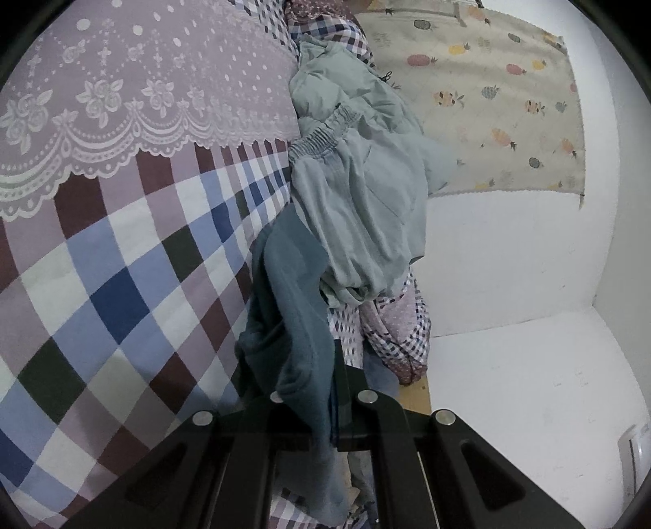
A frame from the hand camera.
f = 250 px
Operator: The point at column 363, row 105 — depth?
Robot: From where the picture was taken, the point at column 363, row 105 is about 0.521 m away.
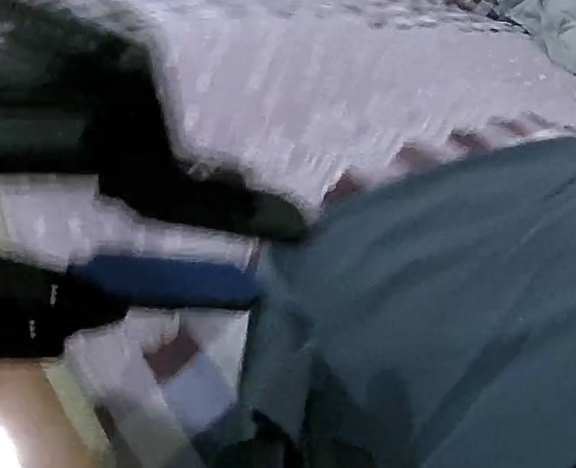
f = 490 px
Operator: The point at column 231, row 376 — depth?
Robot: From where the picture was taken, the point at column 231, row 376 is about 0.169 m away.
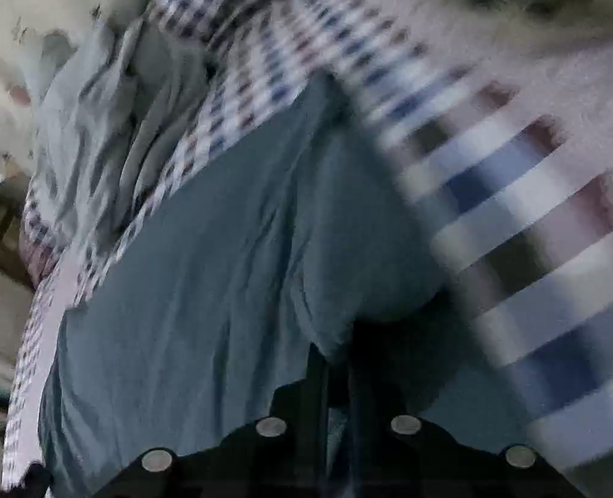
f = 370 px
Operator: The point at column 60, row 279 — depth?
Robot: From where the picture was taken, the point at column 60, row 279 is about 0.805 m away.
